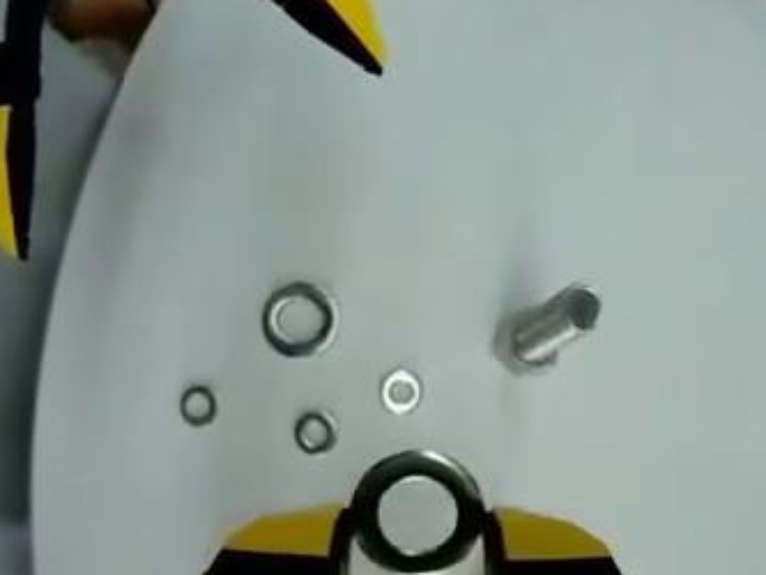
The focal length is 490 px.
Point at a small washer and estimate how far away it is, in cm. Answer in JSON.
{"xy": [297, 293], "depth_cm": 22.6}
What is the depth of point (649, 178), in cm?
26.4
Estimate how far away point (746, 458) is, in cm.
22.0
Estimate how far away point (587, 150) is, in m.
0.264
